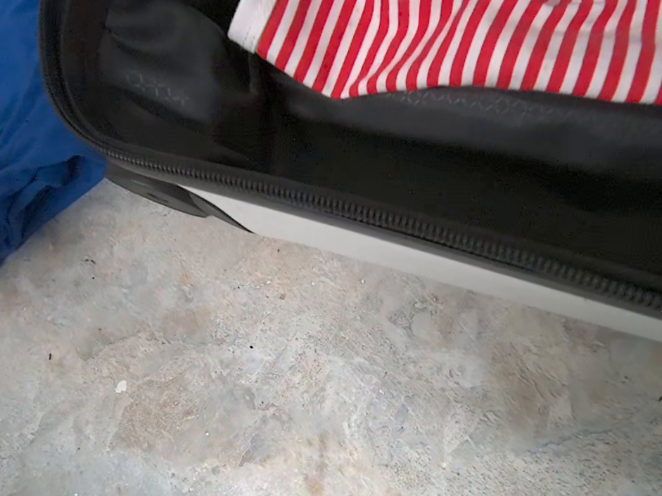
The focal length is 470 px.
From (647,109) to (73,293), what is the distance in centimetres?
33.8

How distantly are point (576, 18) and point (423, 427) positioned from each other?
0.581ft

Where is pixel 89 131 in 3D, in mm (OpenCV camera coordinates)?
(-85, -37, 177)

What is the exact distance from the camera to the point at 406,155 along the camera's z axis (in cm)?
23.2

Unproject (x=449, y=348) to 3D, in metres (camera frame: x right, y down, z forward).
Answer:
(0.057, 0.047, 0.223)

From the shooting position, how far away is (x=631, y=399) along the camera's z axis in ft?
0.619

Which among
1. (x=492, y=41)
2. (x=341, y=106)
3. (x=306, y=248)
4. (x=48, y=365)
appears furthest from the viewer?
(x=48, y=365)

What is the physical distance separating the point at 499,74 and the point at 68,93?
0.163 metres

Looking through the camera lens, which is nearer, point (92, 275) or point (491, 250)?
point (491, 250)

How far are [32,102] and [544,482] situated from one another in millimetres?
394

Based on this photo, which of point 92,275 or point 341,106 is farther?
point 92,275

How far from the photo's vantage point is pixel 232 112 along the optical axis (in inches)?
8.85

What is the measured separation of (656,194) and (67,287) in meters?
0.346

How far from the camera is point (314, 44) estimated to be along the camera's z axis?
0.730 ft

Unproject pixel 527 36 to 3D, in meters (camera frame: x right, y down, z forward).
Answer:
(0.078, -0.077, 0.191)

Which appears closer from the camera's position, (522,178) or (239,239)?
(522,178)

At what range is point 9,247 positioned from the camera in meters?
0.352

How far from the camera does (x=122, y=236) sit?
32.4 centimetres

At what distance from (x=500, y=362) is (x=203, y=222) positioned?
0.625 ft

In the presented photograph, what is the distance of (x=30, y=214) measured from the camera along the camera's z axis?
1.147 ft

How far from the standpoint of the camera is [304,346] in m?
0.252

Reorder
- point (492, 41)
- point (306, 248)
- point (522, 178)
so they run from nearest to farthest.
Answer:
point (492, 41) < point (522, 178) < point (306, 248)

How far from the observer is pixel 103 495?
0.912ft
